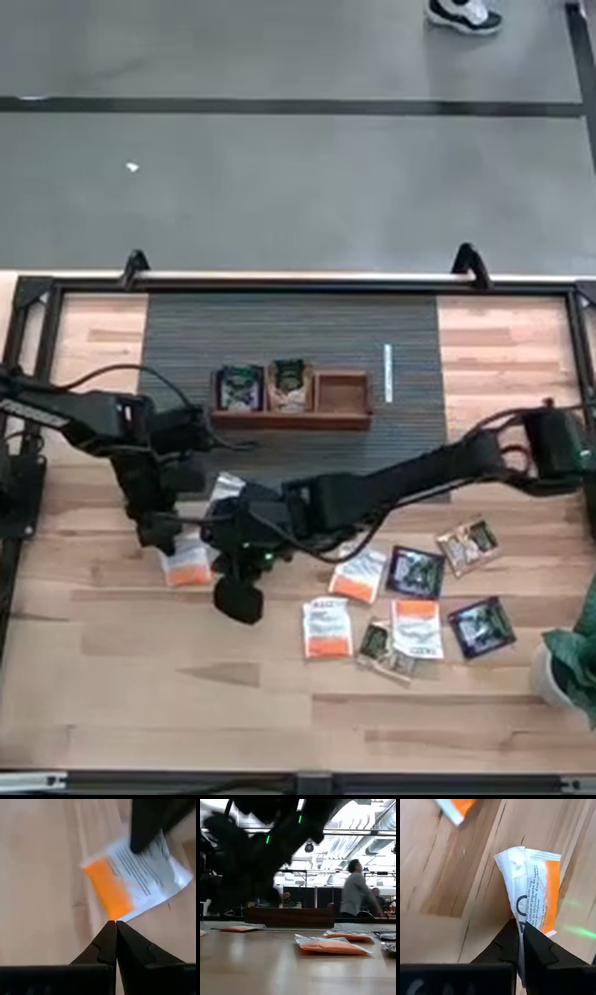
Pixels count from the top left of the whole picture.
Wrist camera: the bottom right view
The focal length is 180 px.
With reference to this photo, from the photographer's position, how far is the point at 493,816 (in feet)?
0.26

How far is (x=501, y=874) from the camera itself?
0.310ft

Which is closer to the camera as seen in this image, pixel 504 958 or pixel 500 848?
pixel 504 958

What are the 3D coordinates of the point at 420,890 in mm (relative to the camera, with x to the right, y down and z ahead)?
(-29, -2, 68)

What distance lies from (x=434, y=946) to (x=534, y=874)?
2.64 inches

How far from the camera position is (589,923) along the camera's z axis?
23.4 centimetres

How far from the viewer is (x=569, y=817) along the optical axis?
0.408 feet

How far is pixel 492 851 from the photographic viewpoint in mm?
86

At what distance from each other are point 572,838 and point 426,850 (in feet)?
0.37

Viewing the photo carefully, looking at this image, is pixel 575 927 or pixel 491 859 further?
pixel 575 927

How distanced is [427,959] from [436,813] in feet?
0.20

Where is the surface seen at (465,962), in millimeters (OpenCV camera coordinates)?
(-18, 35, 95)

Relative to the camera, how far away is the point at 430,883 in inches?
2.74

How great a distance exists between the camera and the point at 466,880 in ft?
0.26

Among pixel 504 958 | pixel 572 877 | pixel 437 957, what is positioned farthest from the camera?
pixel 572 877

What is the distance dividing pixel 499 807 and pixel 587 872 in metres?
0.13

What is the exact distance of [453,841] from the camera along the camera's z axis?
0.07m
